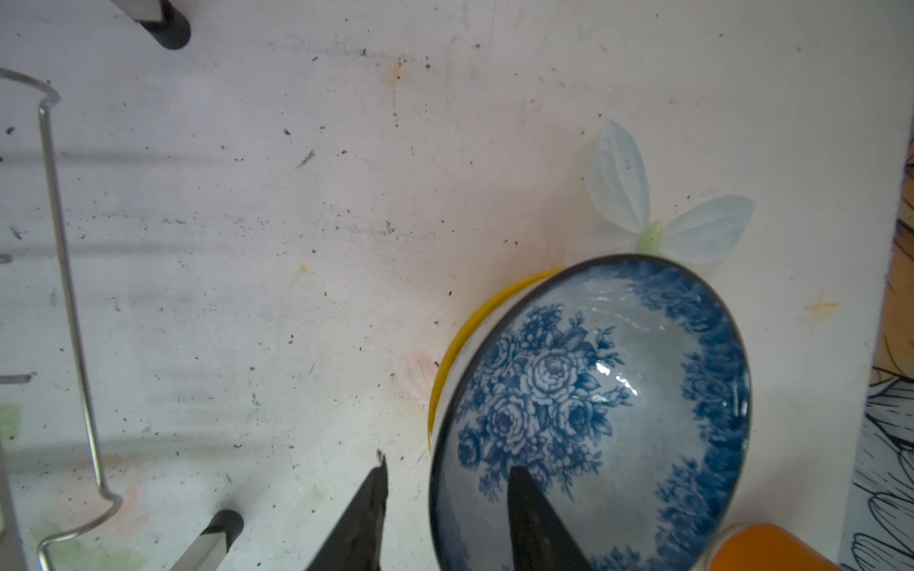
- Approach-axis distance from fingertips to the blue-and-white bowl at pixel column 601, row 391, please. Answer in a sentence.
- The fingertips would draw even with the blue-and-white bowl after a forward move of 0.050 m.
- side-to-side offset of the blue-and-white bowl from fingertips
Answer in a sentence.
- The side-to-side move that centers the gripper on the blue-and-white bowl is 0.071 m to the right.
